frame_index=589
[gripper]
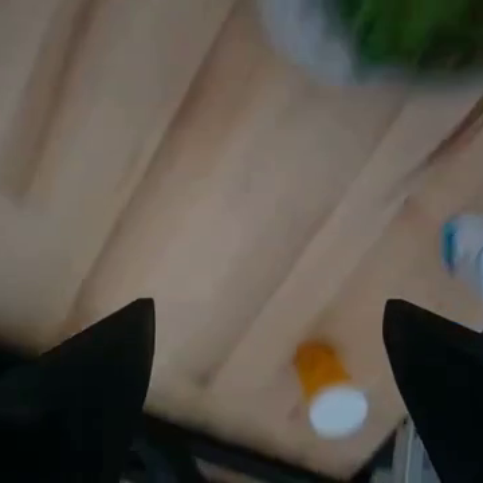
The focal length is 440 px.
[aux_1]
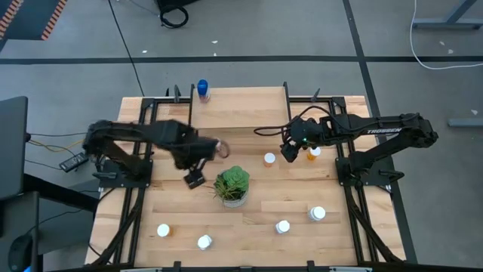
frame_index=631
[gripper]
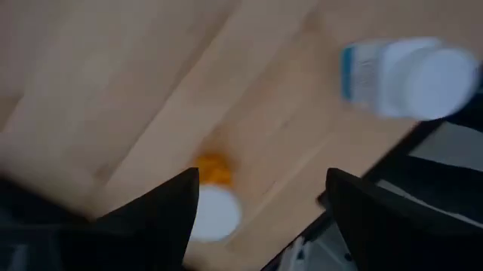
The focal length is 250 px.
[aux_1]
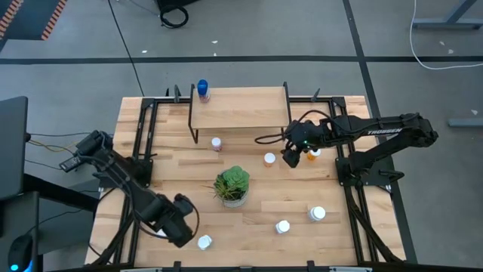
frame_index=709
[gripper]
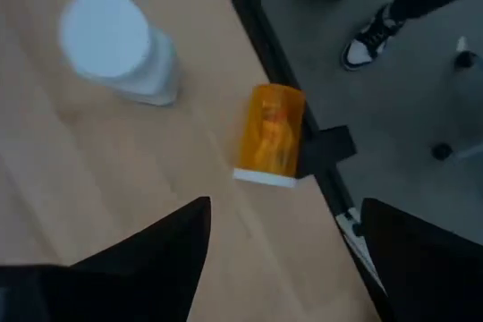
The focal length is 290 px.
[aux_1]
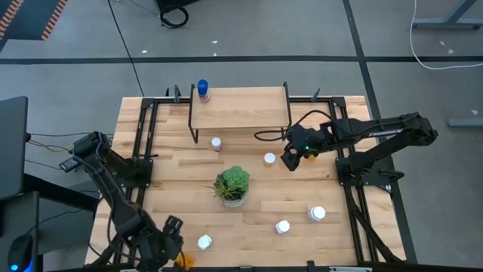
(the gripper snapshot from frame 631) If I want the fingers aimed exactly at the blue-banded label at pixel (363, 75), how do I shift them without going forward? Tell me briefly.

Jog 76 millimeters to the right and 38 millimeters up.

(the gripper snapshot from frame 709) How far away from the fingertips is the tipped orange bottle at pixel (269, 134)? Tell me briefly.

Roughly 98 millimeters.

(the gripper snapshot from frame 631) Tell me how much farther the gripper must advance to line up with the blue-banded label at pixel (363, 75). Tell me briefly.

82 millimeters.

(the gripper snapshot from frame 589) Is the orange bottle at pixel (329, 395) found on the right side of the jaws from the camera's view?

Yes.

